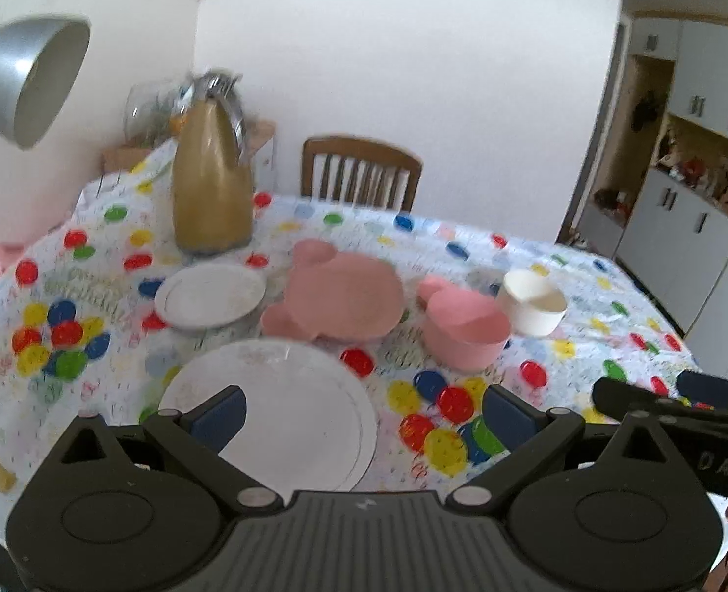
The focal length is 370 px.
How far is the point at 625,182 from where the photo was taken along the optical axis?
2.58 meters

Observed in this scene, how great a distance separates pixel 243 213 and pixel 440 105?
1009mm

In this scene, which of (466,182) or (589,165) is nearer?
(466,182)

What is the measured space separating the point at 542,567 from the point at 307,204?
768 mm

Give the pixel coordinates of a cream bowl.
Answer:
(535,304)

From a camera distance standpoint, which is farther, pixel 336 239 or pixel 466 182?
pixel 466 182

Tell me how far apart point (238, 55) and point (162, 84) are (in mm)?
458

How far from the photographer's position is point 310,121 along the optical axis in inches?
50.22

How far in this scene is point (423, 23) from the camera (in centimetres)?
104.8

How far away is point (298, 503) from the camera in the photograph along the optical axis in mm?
56

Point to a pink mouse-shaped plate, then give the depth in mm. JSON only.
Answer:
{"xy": [342, 293], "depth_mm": 534}

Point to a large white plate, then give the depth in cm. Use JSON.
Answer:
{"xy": [280, 416], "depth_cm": 34.9}

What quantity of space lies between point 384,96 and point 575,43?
839 millimetres

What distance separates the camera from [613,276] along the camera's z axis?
2.487 ft

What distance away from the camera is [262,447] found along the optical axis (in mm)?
315

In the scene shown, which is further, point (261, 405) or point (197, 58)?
point (197, 58)

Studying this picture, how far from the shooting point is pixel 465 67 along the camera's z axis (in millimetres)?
1140

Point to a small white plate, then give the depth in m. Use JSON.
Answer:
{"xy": [211, 294], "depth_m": 0.477}

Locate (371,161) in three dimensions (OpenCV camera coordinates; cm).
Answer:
(2.8, -50.0, 130.3)

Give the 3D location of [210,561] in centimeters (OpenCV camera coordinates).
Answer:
(-2.3, 3.9, 4.0)

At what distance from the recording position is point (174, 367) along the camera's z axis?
362 millimetres
